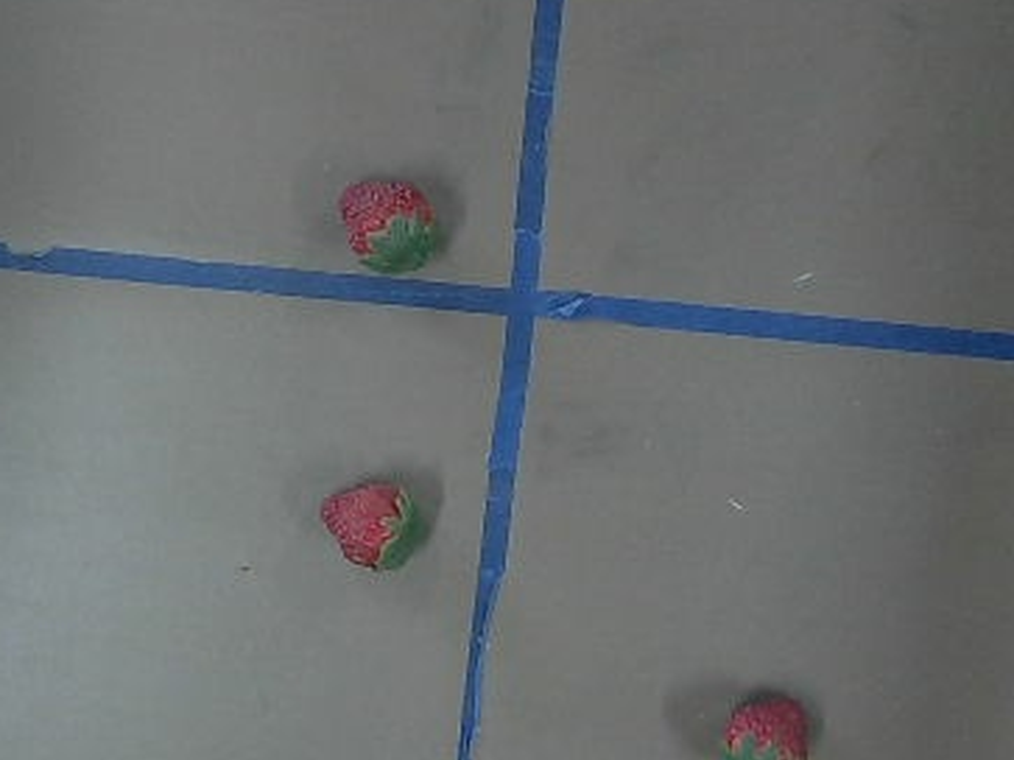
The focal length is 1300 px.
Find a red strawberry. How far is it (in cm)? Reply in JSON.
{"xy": [386, 219], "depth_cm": 44.3}
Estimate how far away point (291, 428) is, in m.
0.48
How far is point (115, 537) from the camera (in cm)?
48.5
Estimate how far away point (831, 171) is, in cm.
47.3
